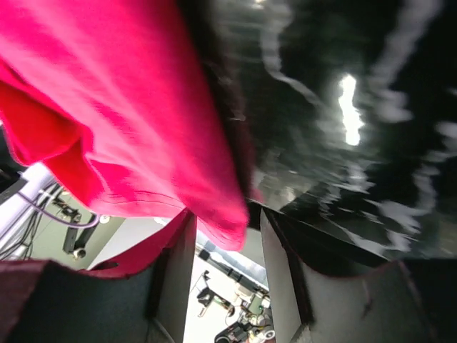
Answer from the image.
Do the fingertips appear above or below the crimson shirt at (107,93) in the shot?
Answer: Below.
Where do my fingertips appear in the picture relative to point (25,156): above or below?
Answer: Below.
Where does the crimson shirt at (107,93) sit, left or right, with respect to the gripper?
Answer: Left.
